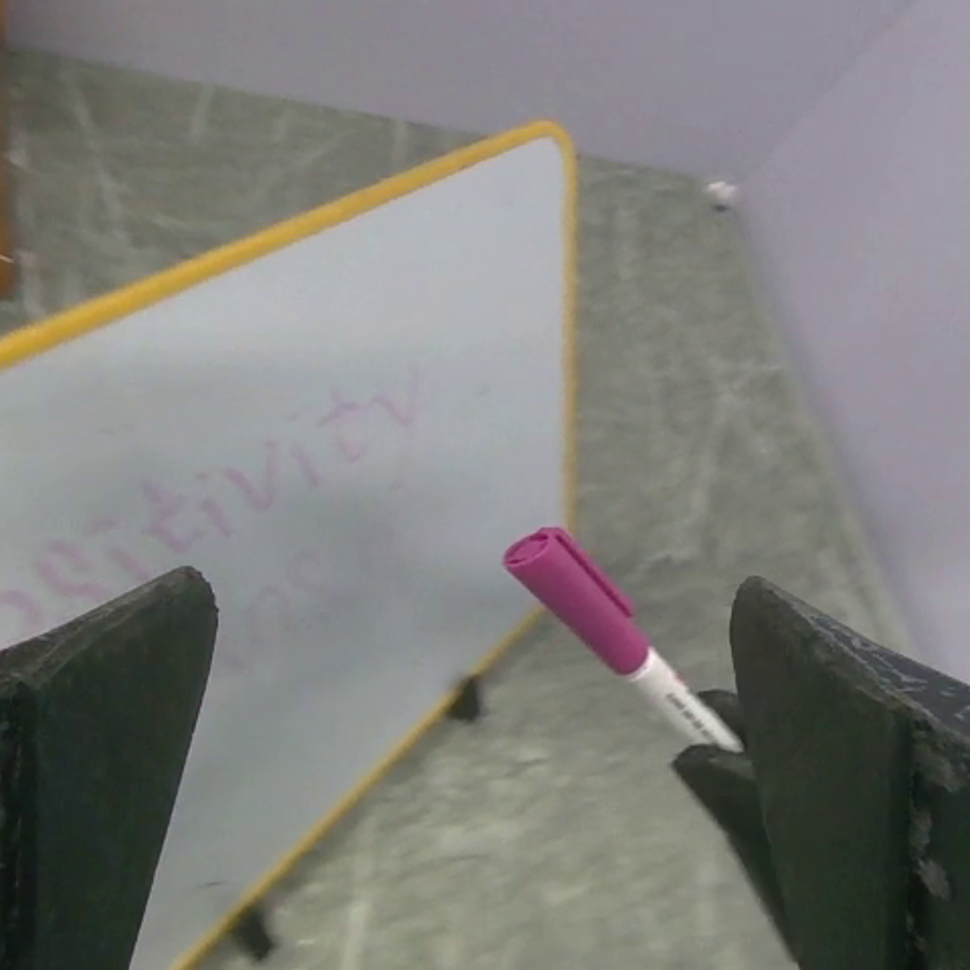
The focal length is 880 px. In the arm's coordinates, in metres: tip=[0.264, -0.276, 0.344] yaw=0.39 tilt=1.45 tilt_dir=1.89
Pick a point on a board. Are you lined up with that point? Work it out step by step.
Board: pixel (283, 423)
Spot straight below the gripper: (151, 853)
Error right in the picture: about -0.011 m, after correcting for the viewing angle (in raw pixels, the point is right of the landing spot)
Error up in the picture: about 0.114 m
Picture right, in the arm's axes = (cos(yaw), sin(yaw)) = (cos(0.39), sin(0.39)) = (0.925, 0.380)
Picture up, in the arm's axes = (-sin(yaw), cos(yaw)) = (-0.380, 0.925)
Move = error right * picture right + error up * picture up = -0.011 * (0.925, 0.380) + 0.114 * (-0.380, 0.925) = (-0.053, 0.101) m
Goal = tip + move = (0.264, -0.276) + (-0.053, 0.101) = (0.211, -0.175) m
Distance to move = sqrt((-0.053)^2 + 0.101^2) = 0.114 m
Lined up (within 0.02 m)? 0.114 >= 0.02, so no
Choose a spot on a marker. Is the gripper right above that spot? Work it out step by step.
Marker: pixel (546, 560)
Spot straight below the gripper: (151, 853)
Error right in the picture: about 0.023 m
Error up in the picture: about 0.017 m
Picture right, in the arm's axes = (cos(yaw), sin(yaw)) = (cos(0.39), sin(0.39)) = (0.925, 0.380)
Picture up, in the arm's axes = (-sin(yaw), cos(yaw)) = (-0.380, 0.925)
Move = error right * picture right + error up * picture up = 0.023 * (0.925, 0.380) + 0.017 * (-0.380, 0.925) = (0.015, 0.024) m
Goal = tip + move = (0.264, -0.276) + (0.015, 0.024) = (0.279, -0.252) m
Distance to move = sqrt(0.015^2 + 0.024^2) = 0.028 m
Lined up (within 0.02 m)? 0.028 >= 0.02, so no
